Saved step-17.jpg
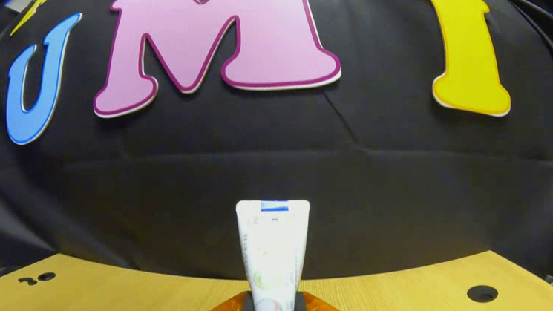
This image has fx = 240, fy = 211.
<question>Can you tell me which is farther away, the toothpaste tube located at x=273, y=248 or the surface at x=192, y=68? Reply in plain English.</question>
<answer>Between the toothpaste tube located at x=273, y=248 and the surface at x=192, y=68, the more distant from the lens is the surface at x=192, y=68.</answer>
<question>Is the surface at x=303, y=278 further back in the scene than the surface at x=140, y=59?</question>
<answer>yes</answer>
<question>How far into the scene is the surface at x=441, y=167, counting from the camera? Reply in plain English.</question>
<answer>Measured from the camera, the surface at x=441, y=167 is 30.2 centimeters away.</answer>
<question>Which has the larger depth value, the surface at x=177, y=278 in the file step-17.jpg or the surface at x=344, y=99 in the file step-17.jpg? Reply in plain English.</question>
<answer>From the camera's viewpoint, the farther of the surface at x=177, y=278 in the file step-17.jpg and the surface at x=344, y=99 in the file step-17.jpg is the surface at x=177, y=278 in the file step-17.jpg.</answer>
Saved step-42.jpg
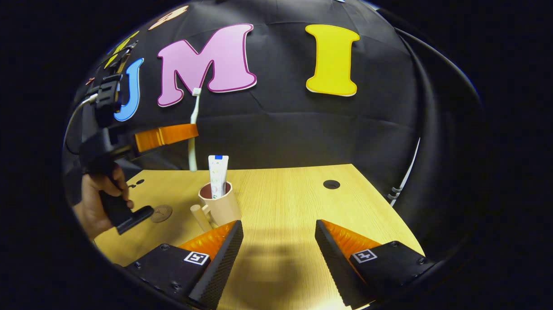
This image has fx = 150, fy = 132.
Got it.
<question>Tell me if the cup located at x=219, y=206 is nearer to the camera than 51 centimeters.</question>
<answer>yes</answer>
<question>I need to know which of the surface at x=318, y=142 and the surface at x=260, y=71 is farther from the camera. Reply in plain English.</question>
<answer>Seen from the camera, of the surface at x=318, y=142 and the surface at x=260, y=71 the further one is the surface at x=318, y=142.</answer>
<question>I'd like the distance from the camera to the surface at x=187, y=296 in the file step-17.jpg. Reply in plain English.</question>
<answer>In camera coordinates, the surface at x=187, y=296 in the file step-17.jpg has a depth of 30.8 centimeters.</answer>
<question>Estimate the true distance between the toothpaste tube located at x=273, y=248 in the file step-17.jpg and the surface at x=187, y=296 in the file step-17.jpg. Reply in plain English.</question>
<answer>In the real scene, the toothpaste tube located at x=273, y=248 in the file step-17.jpg and the surface at x=187, y=296 in the file step-17.jpg are separated by 32.1 centimeters, point to point.</answer>
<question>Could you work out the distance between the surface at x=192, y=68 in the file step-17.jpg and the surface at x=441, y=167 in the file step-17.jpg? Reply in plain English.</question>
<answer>distance from the surface at x=192, y=68 in the file step-17.jpg to the surface at x=441, y=167 in the file step-17.jpg is roughly 39.3 centimeters</answer>
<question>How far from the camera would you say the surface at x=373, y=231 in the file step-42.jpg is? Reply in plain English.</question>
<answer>In camera coordinates, the surface at x=373, y=231 in the file step-42.jpg has a depth of 22.5 centimeters.</answer>
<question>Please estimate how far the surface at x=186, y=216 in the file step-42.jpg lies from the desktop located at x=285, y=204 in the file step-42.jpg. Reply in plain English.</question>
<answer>The distance from the surface at x=186, y=216 in the file step-42.jpg to the desktop located at x=285, y=204 in the file step-42.jpg is 27.9 centimeters.</answer>
